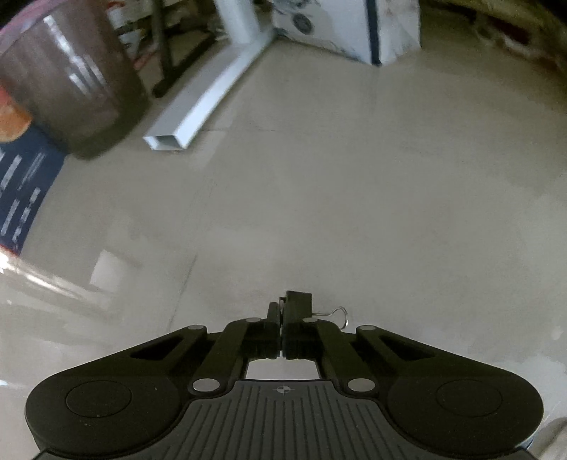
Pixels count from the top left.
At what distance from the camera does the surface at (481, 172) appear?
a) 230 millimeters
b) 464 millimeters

a)

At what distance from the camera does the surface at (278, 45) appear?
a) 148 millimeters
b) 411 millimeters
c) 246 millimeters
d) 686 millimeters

b)

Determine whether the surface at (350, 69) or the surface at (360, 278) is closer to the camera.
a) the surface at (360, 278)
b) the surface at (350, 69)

a)

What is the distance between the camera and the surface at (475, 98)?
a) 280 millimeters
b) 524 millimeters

a)

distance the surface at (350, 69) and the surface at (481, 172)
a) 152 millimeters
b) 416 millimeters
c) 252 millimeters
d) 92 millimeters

c)

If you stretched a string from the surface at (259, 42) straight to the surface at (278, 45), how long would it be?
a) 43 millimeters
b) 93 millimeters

a)

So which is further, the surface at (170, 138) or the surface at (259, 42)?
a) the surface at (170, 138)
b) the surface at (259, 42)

b)

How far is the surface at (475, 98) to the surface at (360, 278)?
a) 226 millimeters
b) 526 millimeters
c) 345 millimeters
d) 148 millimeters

c)

